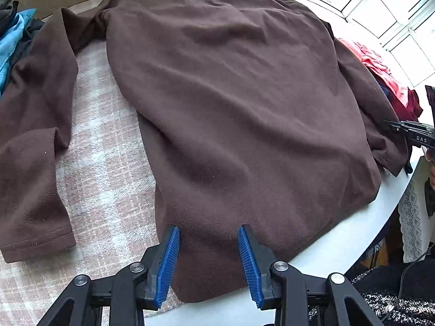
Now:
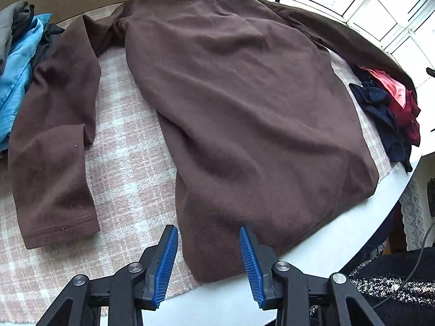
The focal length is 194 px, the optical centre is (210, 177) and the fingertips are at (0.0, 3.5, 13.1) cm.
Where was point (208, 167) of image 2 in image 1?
[191, 173]
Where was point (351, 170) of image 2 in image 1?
[352, 173]
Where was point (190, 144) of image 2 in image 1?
[172, 147]
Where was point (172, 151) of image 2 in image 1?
[150, 155]
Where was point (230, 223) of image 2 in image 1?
[217, 236]
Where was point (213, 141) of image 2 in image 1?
[197, 142]
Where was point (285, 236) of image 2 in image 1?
[279, 250]
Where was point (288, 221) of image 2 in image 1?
[283, 234]
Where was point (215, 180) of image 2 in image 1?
[199, 188]
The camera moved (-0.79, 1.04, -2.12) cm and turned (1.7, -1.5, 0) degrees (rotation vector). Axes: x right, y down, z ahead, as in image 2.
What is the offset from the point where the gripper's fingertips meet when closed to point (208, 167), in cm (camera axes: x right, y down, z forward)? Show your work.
In image 1: (191, 173)
Lens distortion: small
Without the rotation = (191, 173) rotated by (-1.7, 1.5, 0) degrees = (196, 179)
Disparity in x = 196 - 208 = -12 px
Pixels from centre = 196 - 210 = -14 px
Depth = (focal length * move right - pixels from centre * move ahead) / disparity = (194 * (-0.79) - (-14) * (-2.12)) / (-12) = (-153.26 - 29.68) / (-12) = -182.94 / (-12) = 15.2 cm
Right of the camera = (x - centre x) * depth / focal length = (208 - 210) * 15.2 / 194 = -0.2 cm
Down from the camera = (y - centre y) * depth / focal length = (167 - 177) * 15.2 / 194 = -0.8 cm
Offset = (right, down, depth) - fingertips = (-0.2, -0.8, 15.2) - (0.0, 3.5, 13.1) = (-0.2, -4.3, 2.1) cm
If I closed now, would that point be between the fingertips? no
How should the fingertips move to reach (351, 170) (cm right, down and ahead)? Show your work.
In image 1: (352, 173)
Lens distortion: too large to triangulate
Depth ~ 20.1 cm
Right of the camera ~ 18.2 cm
Down from the camera ~ -0.9 cm
Offset = (right, down, depth) - fingertips = (18.2, -0.9, 20.1) - (0.0, 3.5, 13.1) = (18.2, -4.4, 7.0) cm
If I closed now, would that point be between the fingertips? no
